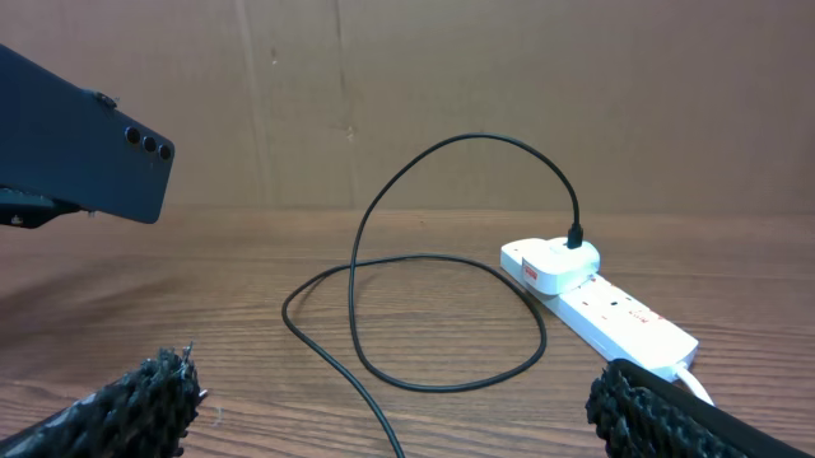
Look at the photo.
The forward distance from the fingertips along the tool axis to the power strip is 20 centimetres.
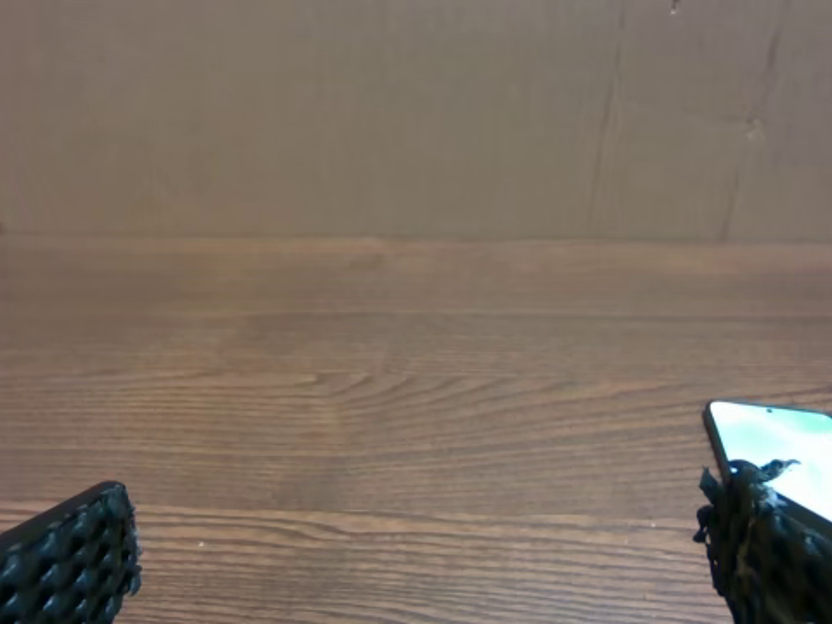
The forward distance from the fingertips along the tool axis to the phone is 20 centimetres.
